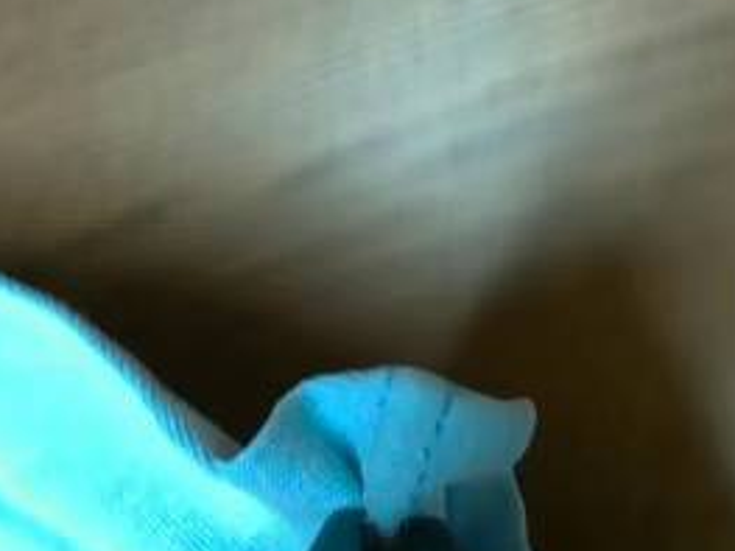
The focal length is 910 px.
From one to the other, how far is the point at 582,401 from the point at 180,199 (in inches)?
4.54

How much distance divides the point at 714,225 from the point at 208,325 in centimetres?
13.0

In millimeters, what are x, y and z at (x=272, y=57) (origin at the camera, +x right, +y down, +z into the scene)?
(-24, -55, 229)

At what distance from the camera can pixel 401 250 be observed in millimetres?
230

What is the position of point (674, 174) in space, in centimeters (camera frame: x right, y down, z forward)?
(7.4, -2.4, 21.5)

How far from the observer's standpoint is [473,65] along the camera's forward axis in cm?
22.0

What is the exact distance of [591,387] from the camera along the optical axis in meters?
0.226

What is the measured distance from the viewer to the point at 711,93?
0.210 m

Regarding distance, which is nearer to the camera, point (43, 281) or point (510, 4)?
point (510, 4)

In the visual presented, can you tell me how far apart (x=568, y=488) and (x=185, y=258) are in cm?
11.5

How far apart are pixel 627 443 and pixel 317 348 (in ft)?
0.268

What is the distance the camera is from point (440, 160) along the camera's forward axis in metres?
0.225

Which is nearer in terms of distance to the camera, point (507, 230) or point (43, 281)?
point (507, 230)

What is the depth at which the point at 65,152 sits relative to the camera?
0.243 m

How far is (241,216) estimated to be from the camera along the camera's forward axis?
0.775 feet

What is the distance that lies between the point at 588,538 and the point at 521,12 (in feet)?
0.433

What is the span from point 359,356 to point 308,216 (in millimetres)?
38

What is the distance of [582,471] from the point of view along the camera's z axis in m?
0.229

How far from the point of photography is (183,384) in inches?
9.69

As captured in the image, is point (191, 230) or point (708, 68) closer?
point (708, 68)

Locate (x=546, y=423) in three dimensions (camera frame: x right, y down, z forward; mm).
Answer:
(45, 37, 229)
